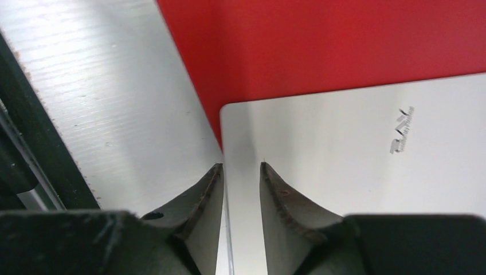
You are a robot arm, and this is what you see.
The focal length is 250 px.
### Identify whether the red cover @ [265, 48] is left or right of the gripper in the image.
right

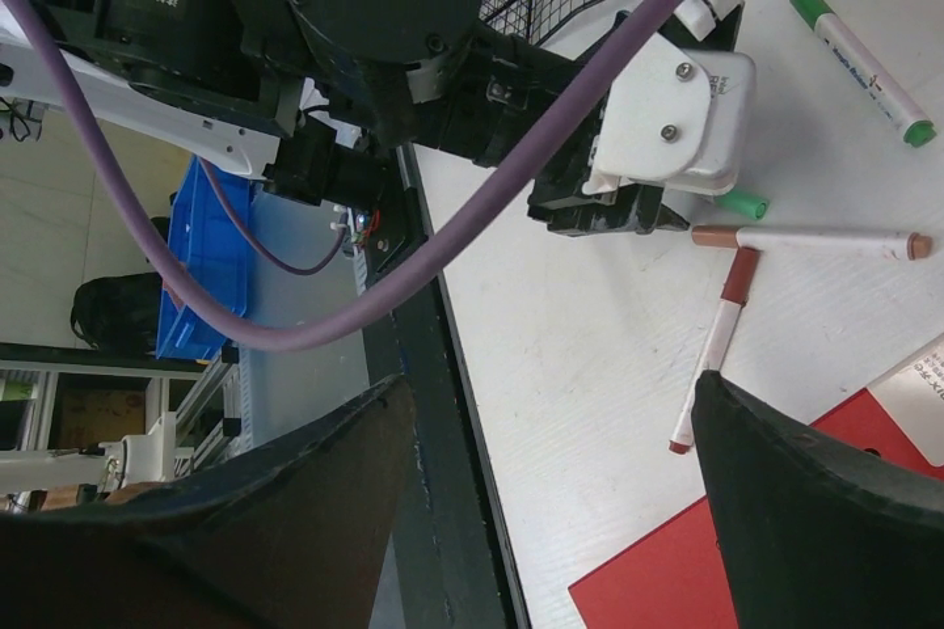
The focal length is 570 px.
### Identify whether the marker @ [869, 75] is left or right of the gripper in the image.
right

